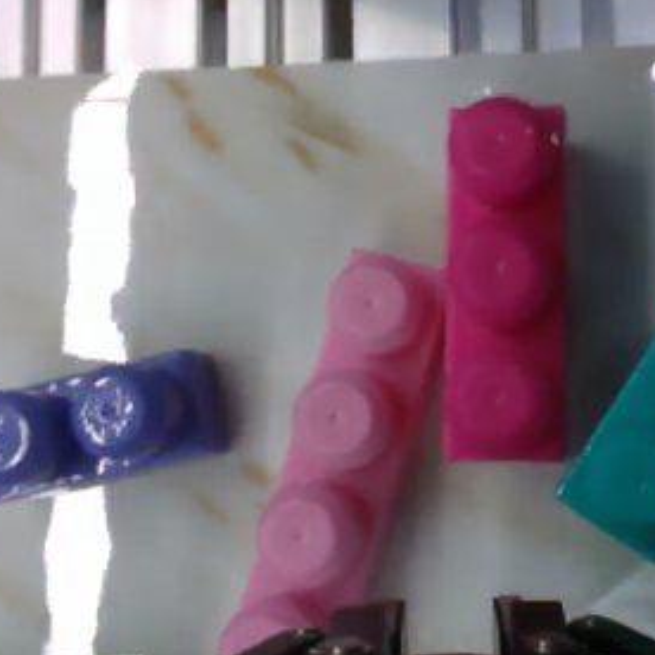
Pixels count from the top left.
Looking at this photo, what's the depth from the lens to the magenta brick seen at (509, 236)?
25.8 cm or so.
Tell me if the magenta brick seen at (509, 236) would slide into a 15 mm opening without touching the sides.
no
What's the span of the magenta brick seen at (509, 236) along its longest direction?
Probably 8.8 cm.
